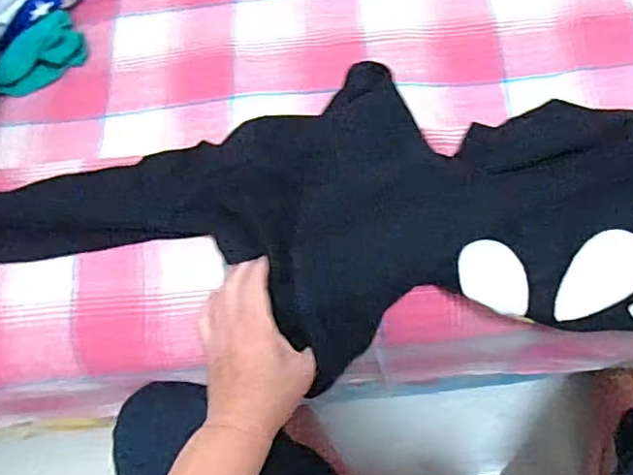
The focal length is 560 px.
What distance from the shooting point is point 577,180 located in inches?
18.78

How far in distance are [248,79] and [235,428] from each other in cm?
35.6

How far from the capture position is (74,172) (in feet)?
1.94

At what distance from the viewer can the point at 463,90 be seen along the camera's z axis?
56.5 cm

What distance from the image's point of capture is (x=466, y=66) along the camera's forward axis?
0.57 meters

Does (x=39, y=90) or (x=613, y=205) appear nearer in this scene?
(x=613, y=205)

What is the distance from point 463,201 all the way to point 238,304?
219 millimetres

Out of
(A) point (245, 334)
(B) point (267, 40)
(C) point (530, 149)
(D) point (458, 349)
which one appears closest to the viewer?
(A) point (245, 334)

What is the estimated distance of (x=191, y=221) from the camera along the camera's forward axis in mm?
537

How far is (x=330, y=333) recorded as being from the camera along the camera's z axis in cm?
47.9

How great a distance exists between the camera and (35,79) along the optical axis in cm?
66.1

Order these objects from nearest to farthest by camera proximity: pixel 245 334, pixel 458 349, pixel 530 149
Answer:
pixel 245 334, pixel 530 149, pixel 458 349

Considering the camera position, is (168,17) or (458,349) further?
(168,17)

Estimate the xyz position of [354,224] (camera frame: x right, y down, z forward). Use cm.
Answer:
(3.5, -1.2, 49.3)

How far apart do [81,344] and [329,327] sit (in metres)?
0.24

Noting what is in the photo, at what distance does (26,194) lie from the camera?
0.59 metres

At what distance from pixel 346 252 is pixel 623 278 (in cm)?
23.2

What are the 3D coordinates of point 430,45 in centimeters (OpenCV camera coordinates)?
(12.3, -20.5, 58.4)

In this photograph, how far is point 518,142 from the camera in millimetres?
507

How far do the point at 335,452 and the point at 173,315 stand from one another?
498 millimetres

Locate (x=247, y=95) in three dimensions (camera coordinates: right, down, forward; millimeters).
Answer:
(-69, -147, 596)

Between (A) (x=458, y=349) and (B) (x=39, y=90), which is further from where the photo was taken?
(B) (x=39, y=90)

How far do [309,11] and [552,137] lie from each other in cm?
31.1
